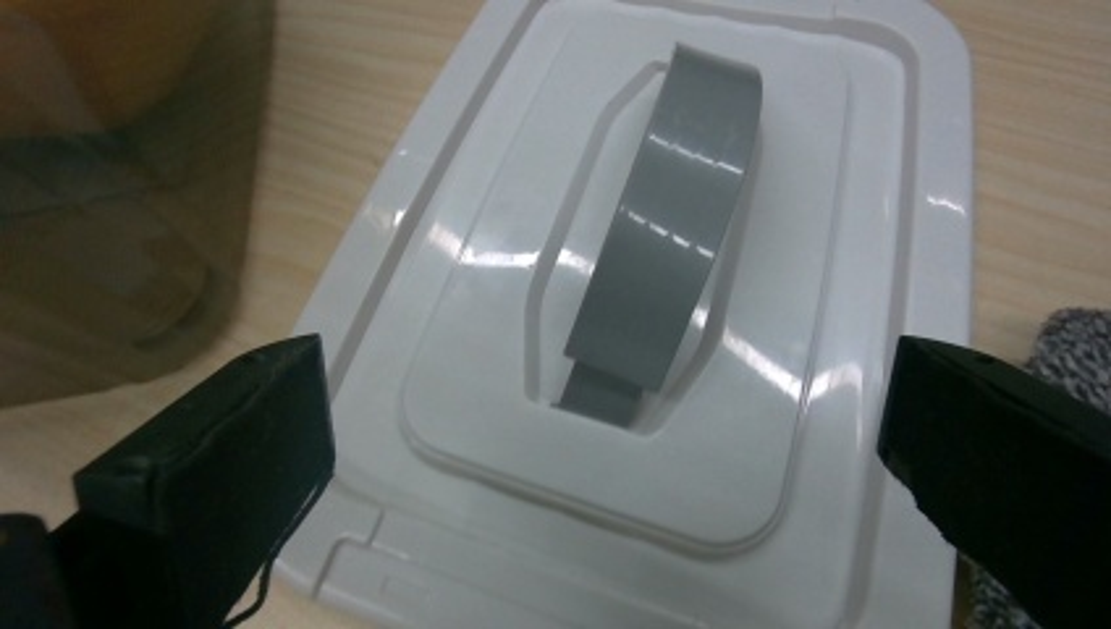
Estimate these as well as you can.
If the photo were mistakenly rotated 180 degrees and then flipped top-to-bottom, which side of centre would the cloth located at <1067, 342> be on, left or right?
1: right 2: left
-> 2: left
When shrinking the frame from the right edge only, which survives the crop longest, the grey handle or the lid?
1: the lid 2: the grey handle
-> 2: the grey handle
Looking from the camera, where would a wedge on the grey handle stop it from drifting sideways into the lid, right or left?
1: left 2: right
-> 2: right
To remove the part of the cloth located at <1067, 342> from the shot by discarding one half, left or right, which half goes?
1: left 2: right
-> 2: right
